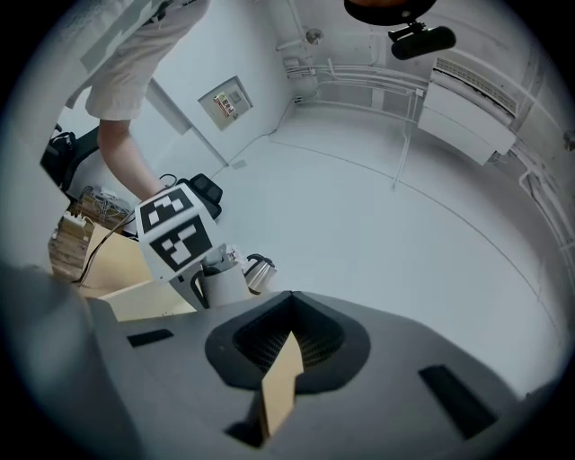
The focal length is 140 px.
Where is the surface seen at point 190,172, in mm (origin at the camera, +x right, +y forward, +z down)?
(-1099, 1251, -608)

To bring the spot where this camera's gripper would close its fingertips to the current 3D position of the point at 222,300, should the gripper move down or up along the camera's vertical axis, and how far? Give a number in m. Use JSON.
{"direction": "down", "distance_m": 0.055}

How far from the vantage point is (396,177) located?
0.939 meters

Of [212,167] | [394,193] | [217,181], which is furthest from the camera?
[217,181]

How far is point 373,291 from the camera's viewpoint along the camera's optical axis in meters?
0.755

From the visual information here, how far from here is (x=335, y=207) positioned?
103.6cm

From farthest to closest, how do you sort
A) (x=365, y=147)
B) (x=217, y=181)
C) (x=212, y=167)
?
(x=217, y=181) → (x=212, y=167) → (x=365, y=147)

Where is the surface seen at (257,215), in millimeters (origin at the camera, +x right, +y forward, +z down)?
(-300, 1228, -116)

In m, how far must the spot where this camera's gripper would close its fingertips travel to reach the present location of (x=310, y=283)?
0.874

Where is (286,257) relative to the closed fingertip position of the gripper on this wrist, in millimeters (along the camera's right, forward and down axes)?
(-22, 907, 173)

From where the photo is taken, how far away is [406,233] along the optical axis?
79.6 cm

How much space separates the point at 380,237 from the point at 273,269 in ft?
2.491

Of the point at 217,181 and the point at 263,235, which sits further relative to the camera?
the point at 217,181

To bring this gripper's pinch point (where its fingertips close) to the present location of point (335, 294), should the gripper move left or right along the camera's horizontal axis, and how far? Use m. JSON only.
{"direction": "right", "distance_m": 0.311}

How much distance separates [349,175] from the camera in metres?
1.092

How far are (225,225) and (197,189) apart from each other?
0.441 meters

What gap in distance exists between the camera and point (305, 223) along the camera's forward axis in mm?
1064

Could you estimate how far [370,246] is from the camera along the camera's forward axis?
0.858 metres

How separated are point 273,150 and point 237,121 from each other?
554mm

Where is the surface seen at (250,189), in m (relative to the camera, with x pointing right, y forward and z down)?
(-0.422, 1.382, -0.411)

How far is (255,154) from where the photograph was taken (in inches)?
62.04

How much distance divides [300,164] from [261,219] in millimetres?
677

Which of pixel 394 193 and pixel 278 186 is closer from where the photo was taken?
pixel 394 193

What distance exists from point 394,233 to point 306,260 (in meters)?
0.669

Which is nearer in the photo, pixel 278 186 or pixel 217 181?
pixel 278 186

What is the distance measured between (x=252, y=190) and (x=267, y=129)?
38.61 inches

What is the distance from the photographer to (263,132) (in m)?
1.598
